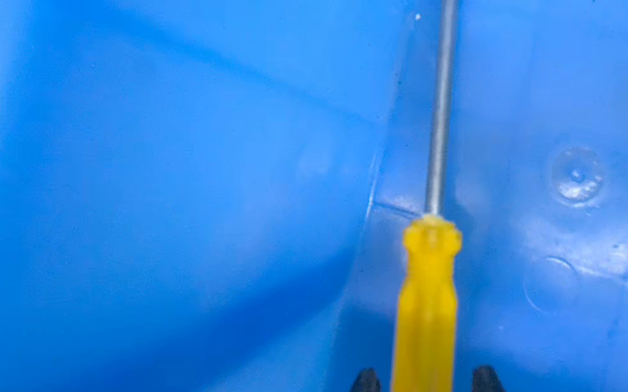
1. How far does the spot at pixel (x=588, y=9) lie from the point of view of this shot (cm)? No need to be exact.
11
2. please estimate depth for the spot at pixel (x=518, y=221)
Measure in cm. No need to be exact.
12
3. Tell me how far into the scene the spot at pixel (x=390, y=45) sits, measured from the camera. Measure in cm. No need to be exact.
12
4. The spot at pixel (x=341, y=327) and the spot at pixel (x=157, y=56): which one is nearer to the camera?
spot at pixel (x=157, y=56)
